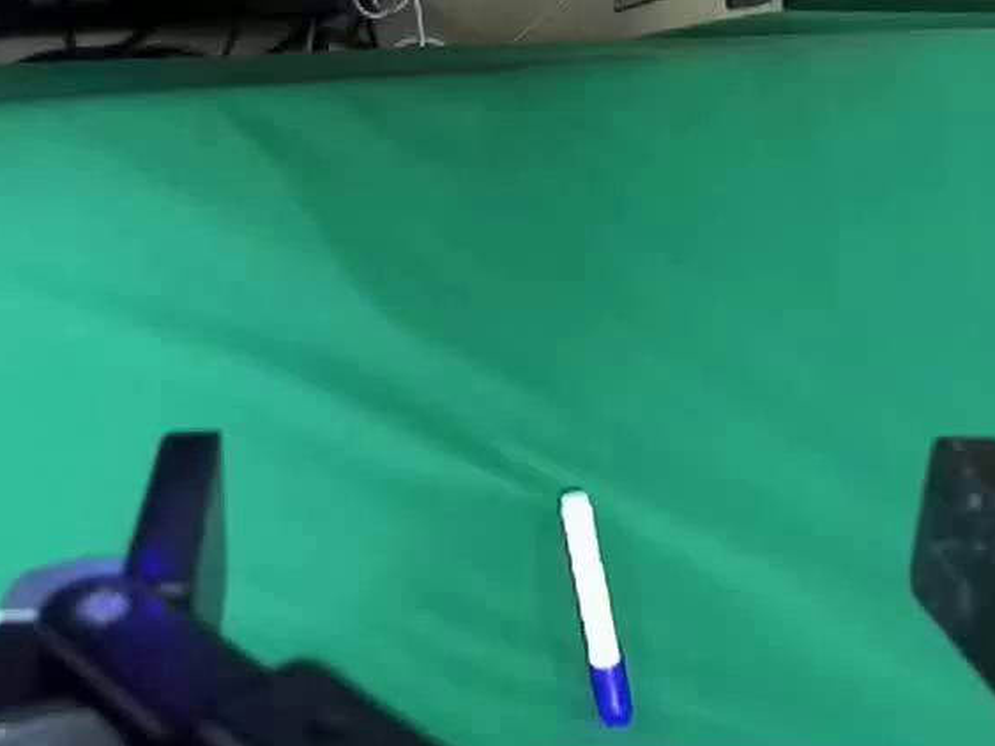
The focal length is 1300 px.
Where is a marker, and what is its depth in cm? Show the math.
Location: (601, 644)
Endpoints: (573, 489), (617, 726)
Span in pixels = sqrt((617 - 573)^2 + (726 - 489)^2) = 241 px
Real span: about 13.5 cm
Depth = focal length * real span / span in pixels = 1300 * 13.5 / 241 = 72.8 cm
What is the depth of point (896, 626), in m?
0.755
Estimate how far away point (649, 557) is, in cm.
70.3
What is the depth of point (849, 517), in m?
0.736
